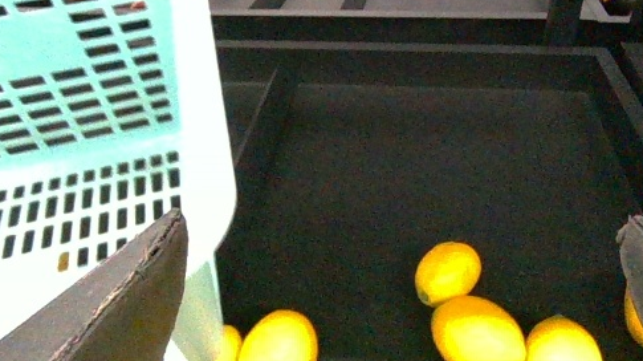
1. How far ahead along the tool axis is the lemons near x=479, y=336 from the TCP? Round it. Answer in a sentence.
The forward distance from the fingertips along the gripper's pointing direction to the lemons near x=479, y=336 is 9 inches.
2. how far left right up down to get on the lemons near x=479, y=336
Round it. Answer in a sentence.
In the plane normal to the approach direction, the tool must move to align with the lemons near x=479, y=336 by 4 inches right and 13 inches down.
